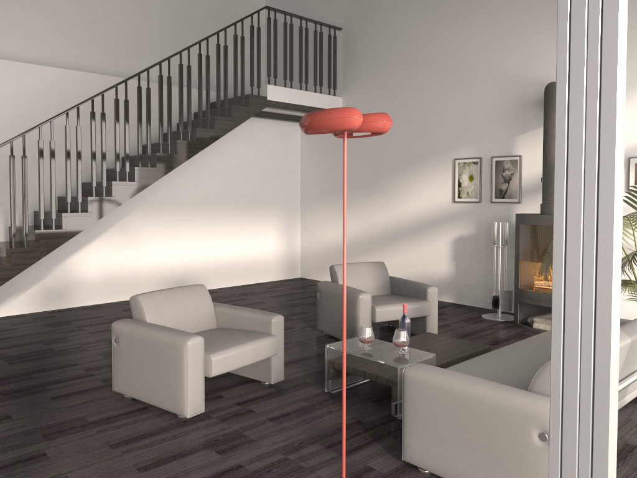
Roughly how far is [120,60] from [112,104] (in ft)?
4.68

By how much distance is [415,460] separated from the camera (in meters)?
2.84

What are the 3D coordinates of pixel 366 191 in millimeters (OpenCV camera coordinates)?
(732, -404, 8482)

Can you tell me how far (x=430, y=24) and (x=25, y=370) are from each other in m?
6.30

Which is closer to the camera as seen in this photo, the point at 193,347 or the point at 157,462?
the point at 157,462

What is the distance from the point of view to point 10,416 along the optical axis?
140 inches

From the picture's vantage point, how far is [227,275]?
8627mm

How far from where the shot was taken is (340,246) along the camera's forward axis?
29.2ft

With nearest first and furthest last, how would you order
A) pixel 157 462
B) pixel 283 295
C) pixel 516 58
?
pixel 157 462 → pixel 516 58 → pixel 283 295

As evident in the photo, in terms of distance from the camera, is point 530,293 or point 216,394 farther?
point 530,293

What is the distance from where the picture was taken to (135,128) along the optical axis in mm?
7519

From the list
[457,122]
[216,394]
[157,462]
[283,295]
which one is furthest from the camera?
[283,295]

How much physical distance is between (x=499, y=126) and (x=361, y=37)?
2.82m

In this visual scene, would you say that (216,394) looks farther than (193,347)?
Yes

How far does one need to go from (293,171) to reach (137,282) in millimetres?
3264

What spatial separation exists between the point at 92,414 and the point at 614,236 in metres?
3.38

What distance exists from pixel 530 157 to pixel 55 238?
547 cm

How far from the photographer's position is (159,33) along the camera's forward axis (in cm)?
879

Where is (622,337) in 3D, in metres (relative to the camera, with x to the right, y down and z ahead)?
(1.58, 0.62, 2.87)

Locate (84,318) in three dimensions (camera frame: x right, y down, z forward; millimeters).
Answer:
(-2716, 1170, 6410)

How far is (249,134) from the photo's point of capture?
8.82m

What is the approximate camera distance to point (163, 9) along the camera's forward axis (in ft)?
29.0

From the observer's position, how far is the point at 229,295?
7.86 meters
